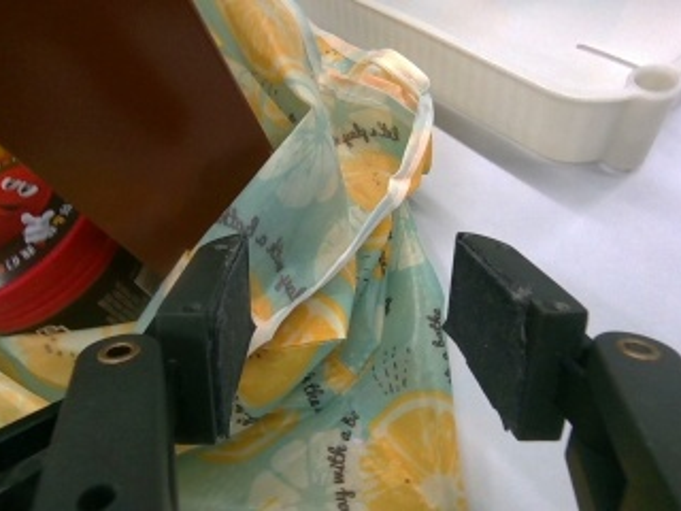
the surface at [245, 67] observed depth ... 13 cm
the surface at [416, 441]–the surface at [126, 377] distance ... 10 cm
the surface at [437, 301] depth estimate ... 16 cm
